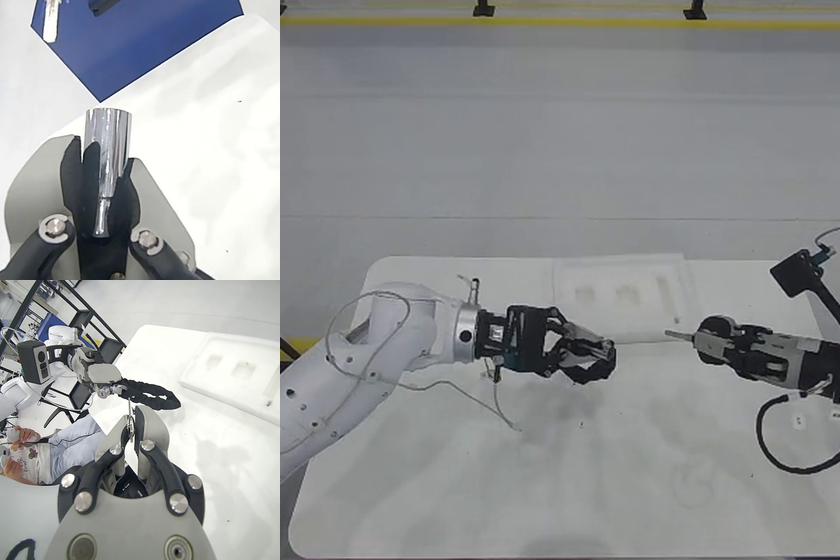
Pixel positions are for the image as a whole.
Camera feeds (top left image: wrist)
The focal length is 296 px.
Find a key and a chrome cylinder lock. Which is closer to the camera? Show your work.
Key: pixel (50, 15), depth ≈ 17.6 cm
Chrome cylinder lock: pixel (108, 160), depth ≈ 11.6 cm
Comparison: 11.6 < 17.6
Closer to the camera: chrome cylinder lock
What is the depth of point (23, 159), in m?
2.00
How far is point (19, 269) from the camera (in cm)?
7.6
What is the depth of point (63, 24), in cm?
64.8
